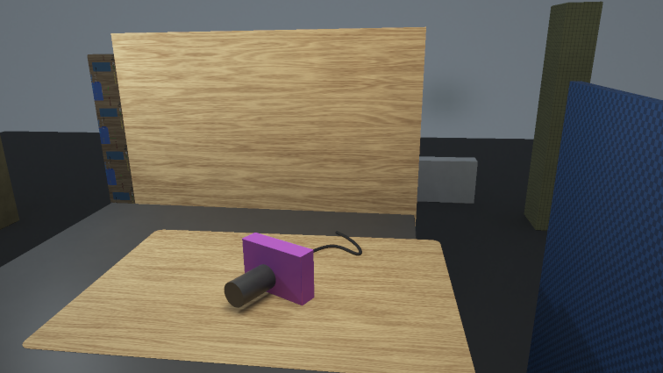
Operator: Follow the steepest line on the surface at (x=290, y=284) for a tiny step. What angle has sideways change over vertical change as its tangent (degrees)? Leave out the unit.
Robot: 0
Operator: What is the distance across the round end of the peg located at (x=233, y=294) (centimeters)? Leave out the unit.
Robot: 4
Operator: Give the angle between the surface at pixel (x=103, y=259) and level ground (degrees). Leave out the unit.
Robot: 0
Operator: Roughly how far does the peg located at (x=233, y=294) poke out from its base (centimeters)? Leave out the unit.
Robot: 7
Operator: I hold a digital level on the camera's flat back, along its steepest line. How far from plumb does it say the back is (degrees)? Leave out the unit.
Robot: 17
